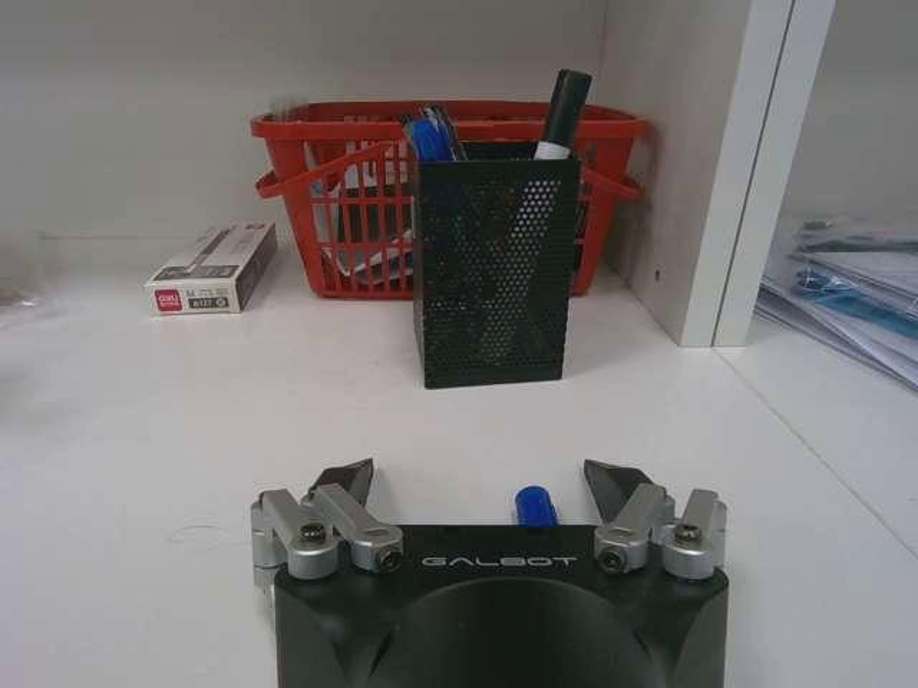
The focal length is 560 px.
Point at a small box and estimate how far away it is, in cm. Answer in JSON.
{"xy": [211, 267], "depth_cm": 38.0}
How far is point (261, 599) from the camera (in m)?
0.17
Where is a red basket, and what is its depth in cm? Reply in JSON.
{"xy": [359, 172], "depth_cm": 32.6}
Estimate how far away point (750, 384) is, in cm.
28.7
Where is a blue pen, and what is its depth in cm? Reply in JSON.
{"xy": [534, 503], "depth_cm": 19.1}
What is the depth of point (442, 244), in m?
0.25
